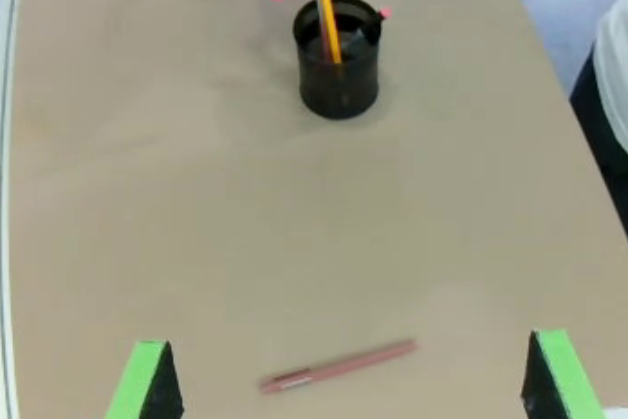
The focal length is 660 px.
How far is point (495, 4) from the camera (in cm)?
73.3
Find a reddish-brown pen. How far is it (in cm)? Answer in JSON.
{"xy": [340, 367], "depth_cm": 54.8}
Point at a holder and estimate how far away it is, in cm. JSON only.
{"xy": [345, 69], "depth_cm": 59.4}
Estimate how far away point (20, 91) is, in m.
0.688
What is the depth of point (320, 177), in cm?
63.4
